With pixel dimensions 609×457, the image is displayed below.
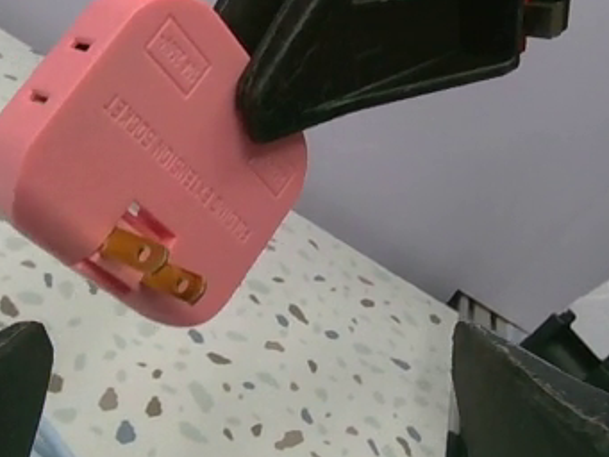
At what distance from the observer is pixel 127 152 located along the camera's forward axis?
0.130 meters

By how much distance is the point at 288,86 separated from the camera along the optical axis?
0.148 m

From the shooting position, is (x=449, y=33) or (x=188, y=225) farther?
(x=449, y=33)

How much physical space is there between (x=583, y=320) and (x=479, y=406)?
0.411 meters

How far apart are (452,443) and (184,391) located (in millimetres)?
243

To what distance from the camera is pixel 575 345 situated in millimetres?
504

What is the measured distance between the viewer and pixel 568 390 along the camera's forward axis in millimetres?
103

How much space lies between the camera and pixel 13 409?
0.127m

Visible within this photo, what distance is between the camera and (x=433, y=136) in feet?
2.568

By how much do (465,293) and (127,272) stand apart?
0.742m

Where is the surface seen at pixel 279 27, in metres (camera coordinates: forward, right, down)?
(0.148, -0.005, -0.043)

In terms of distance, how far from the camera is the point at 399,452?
0.549 m

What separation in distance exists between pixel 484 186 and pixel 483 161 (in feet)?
0.096

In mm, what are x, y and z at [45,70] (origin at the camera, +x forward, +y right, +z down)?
(127, -48, -29)

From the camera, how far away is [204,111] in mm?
141

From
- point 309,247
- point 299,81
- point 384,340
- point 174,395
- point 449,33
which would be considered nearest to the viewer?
point 299,81

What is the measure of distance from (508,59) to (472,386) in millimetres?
91

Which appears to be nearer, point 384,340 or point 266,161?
point 266,161

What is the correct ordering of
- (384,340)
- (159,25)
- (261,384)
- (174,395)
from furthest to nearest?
(384,340), (261,384), (174,395), (159,25)

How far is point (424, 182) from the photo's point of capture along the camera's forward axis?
803 millimetres

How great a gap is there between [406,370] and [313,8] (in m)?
0.543

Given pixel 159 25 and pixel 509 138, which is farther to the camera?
pixel 509 138

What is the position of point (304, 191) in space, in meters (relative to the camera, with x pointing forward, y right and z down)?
(0.837, 0.000, -0.044)
